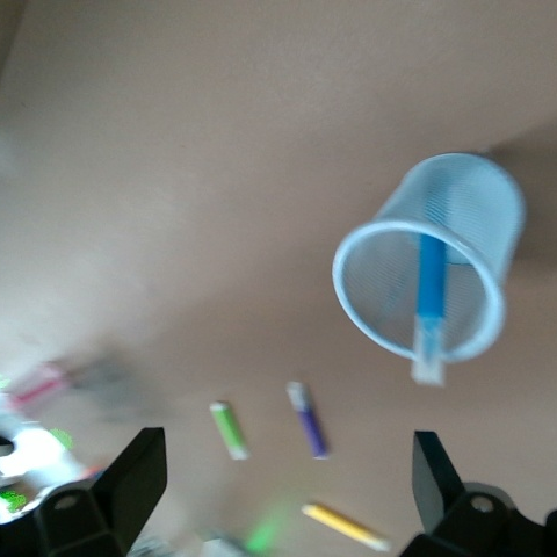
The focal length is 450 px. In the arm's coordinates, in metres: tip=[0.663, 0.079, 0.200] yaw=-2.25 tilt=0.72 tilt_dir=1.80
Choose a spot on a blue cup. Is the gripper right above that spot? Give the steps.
Blue cup: at (471, 221)
Spot straight below the gripper: (420, 246)
Offset right in the picture ≈ 0.020 m
Offset up in the picture ≈ -0.001 m
Picture right, in the arm's axes = (cos(yaw), sin(yaw)) = (cos(-2.25), sin(-2.25)) = (-0.628, -0.778)
Picture up, in the arm's axes = (-sin(yaw), cos(yaw)) = (0.778, -0.628)
Move = offset right × picture right + offset up × picture up = 0.020 × (-0.628, -0.778) + (-0.001) × (0.778, -0.628) = (-0.013, -0.015) m
Target = tip + move = (0.663, 0.079) + (-0.013, -0.015) = (0.650, 0.064) m
Distance to move = √((-0.013)² + (-0.015)²) = 0.01985 m
Lined up (within 0.02 m)? 0.01985 < 0.02, so yes
